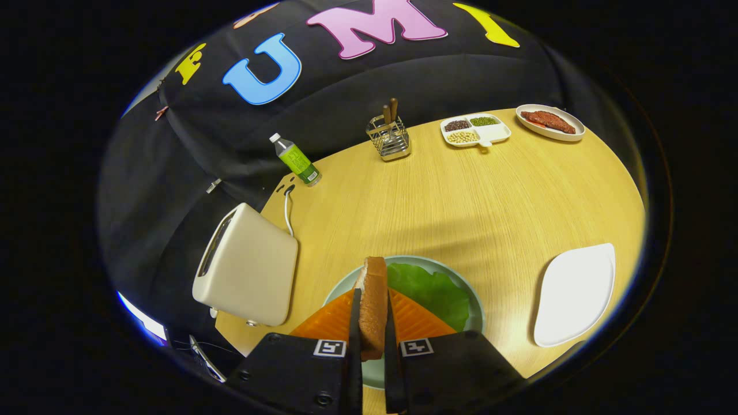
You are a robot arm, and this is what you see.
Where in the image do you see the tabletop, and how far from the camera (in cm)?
column 461, row 196, 27.9 cm

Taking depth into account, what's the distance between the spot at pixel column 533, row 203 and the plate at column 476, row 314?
Straight line: 19.5 cm.

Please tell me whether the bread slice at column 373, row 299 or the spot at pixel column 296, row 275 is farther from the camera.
The spot at pixel column 296, row 275, I'd say.

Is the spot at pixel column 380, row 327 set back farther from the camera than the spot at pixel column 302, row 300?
No.

